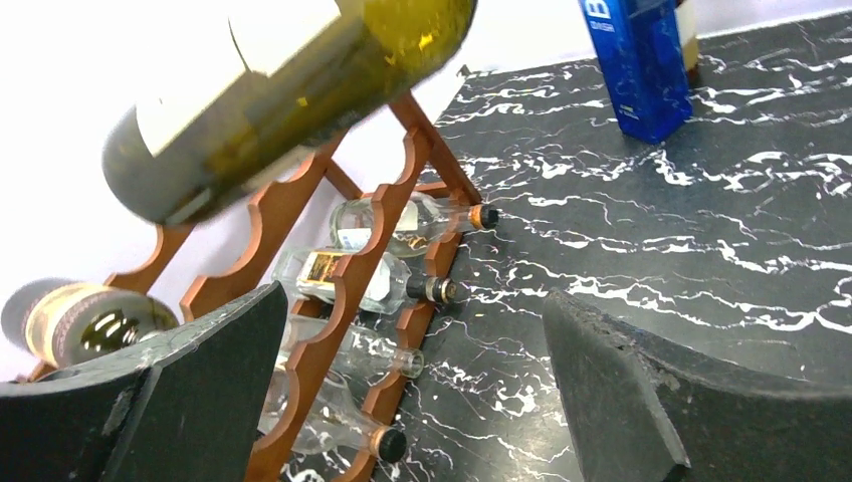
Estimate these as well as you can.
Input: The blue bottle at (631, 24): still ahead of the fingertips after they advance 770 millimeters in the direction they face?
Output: no
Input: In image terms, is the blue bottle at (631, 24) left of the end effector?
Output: no
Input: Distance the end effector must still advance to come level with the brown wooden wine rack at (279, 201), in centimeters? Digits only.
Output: 18.3
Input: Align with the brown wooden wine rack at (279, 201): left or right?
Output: left
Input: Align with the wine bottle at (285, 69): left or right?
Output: left
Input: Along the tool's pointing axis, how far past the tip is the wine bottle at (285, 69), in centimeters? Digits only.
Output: 7.5
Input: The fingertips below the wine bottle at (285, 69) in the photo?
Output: yes
